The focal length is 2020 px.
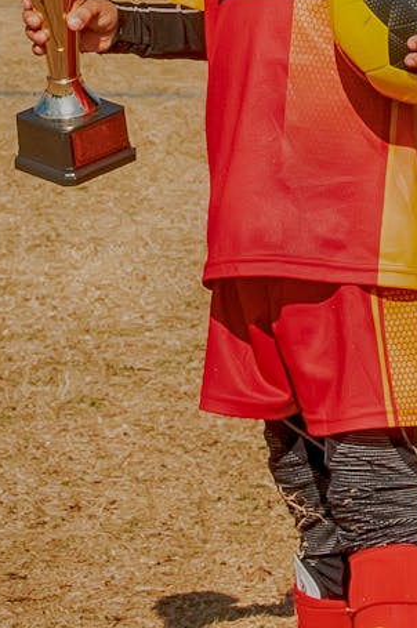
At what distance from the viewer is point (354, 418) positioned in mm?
3368

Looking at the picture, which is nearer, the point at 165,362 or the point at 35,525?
the point at 35,525

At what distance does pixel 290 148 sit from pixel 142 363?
2.85m

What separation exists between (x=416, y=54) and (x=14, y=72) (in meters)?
6.74

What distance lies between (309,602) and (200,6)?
3.58 feet

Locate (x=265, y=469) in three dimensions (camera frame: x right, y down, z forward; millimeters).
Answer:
(151, 409, 5357)

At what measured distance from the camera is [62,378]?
6.07m

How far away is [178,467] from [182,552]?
21.1 inches

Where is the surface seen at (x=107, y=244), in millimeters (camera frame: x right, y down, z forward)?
(-361, -246, 7222)

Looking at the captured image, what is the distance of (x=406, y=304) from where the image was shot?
3.40m

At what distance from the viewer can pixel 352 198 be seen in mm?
3336

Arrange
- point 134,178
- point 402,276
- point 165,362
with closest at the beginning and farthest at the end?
point 402,276 → point 165,362 → point 134,178

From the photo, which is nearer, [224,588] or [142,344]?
[224,588]

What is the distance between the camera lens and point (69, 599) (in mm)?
4718

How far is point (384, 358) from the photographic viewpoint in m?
3.37

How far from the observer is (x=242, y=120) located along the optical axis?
133 inches

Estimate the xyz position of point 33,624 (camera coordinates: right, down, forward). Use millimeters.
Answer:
(-389, 692, 4602)

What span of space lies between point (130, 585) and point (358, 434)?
4.80 feet

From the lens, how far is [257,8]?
335 centimetres

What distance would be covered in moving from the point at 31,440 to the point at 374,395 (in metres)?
2.43

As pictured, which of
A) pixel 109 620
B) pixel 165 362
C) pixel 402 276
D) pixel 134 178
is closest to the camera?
pixel 402 276

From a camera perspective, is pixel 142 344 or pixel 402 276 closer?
pixel 402 276

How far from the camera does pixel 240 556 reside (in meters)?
4.87
